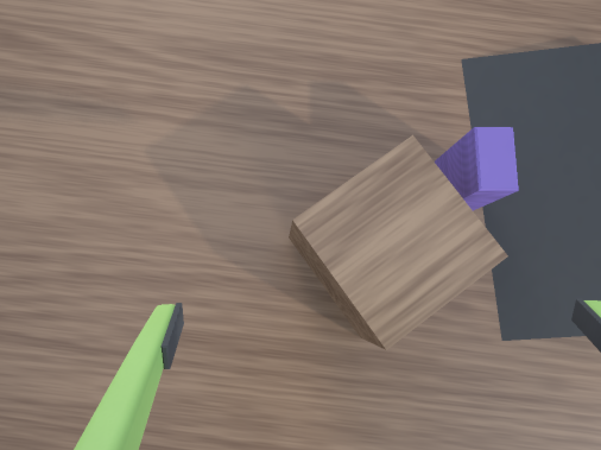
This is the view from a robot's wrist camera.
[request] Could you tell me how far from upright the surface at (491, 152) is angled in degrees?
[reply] roughly 90°
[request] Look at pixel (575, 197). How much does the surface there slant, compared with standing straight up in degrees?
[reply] roughly 81°
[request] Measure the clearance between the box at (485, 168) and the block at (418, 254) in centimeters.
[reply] roughly 0.9 centimeters
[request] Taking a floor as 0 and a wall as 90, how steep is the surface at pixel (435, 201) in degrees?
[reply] roughly 0°
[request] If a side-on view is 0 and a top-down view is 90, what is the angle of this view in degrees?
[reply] roughly 82°
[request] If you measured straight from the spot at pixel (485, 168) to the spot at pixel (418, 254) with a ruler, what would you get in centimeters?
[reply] roughly 4.7 centimeters
